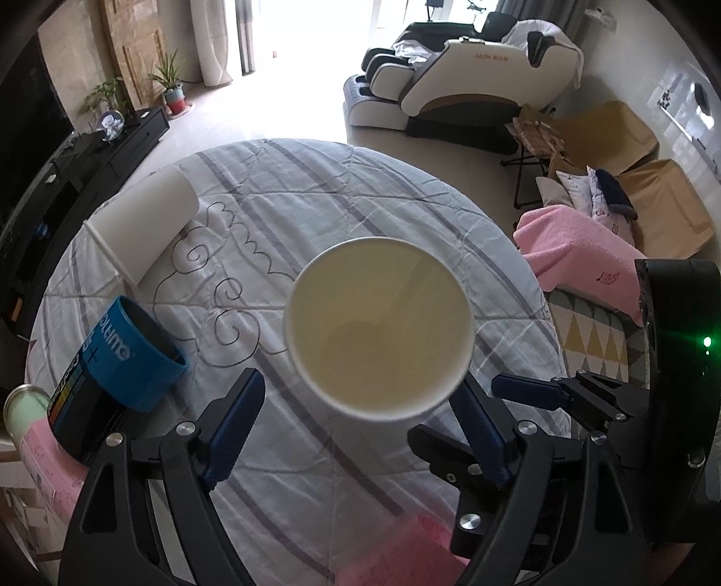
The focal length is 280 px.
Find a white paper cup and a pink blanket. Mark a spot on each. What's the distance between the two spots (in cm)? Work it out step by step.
White paper cup: pixel (379, 320), depth: about 12.1 cm
Pink blanket: pixel (569, 251), depth: about 48.8 cm
Offset across the image: about 49.3 cm
Depth offset = 48.8 - 12.1 = 36.7 cm
Distance = sqrt(offset across the image^2 + depth offset^2) = sqrt(49.3^2 + 36.7^2) = 61.5 cm
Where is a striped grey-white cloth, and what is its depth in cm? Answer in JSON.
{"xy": [319, 487], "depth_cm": 14.1}
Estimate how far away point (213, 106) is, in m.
1.48
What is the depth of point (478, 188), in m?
1.30
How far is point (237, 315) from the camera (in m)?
0.18
